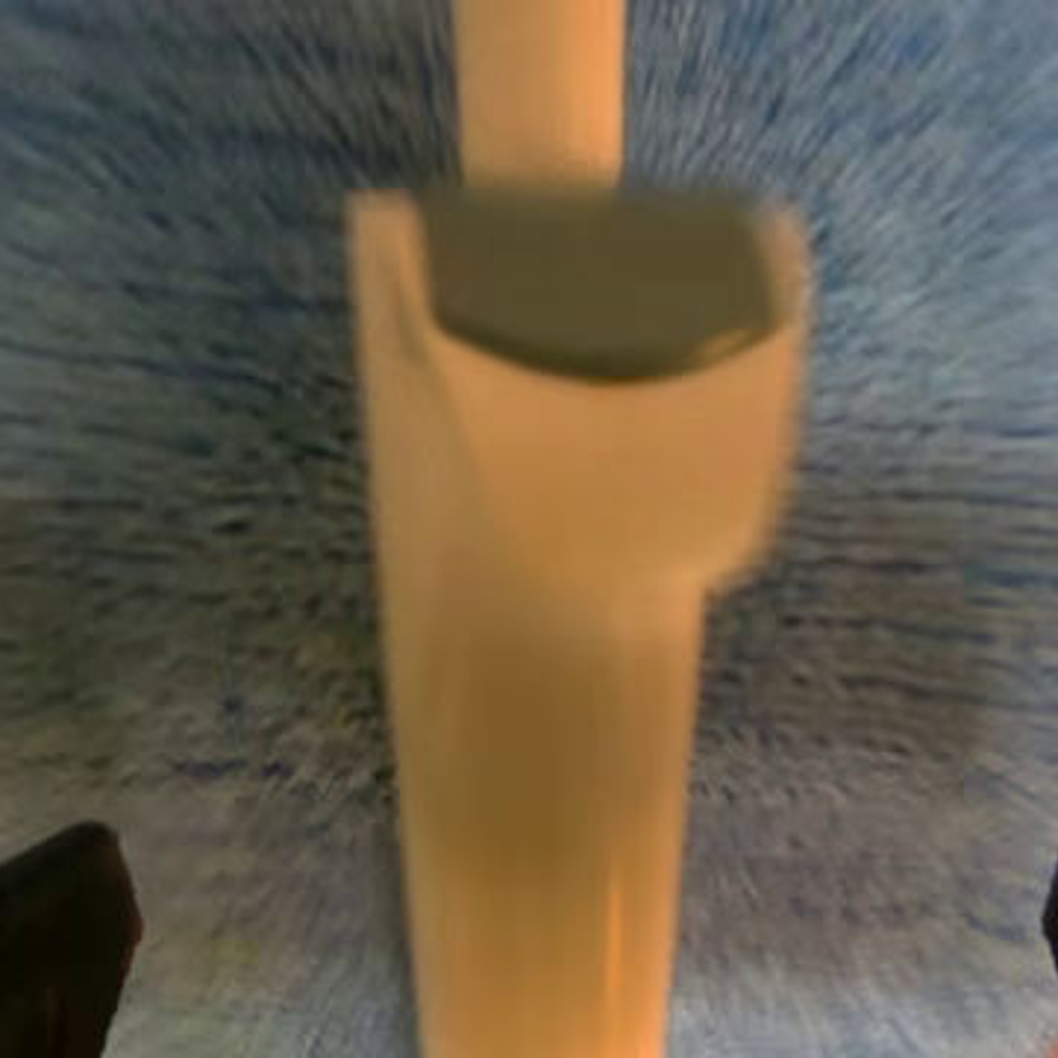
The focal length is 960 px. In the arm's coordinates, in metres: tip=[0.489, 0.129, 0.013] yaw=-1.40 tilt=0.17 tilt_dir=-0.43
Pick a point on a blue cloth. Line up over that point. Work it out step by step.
Blue cloth: at (10, 577)
Spot straight below the gripper: (568, 822)
Gap right in the picture ≈ -0.058 m
Gap up in the picture ≈ 0.028 m
Picture right, in the arm's axes = (cos(yaw), sin(yaw)) = (cos(-1.40), sin(-1.40)) = (0.170, -0.985)
Picture up, in the arm's axes = (-sin(yaw), cos(yaw)) = (0.985, 0.170)
Move = gap right × picture right + gap up × picture up = -0.058 × (0.170, -0.985) + 0.028 × (0.985, 0.170) = (0.018, 0.062) m
New position = tip + move = (0.489, 0.129) + (0.018, 0.062) = (0.507, 0.191) m
Distance to move = √(0.018² + 0.062²) = 0.065 m
Lined up before moving (within 0.02 m)? 0.065 ≥ 0.02, so no
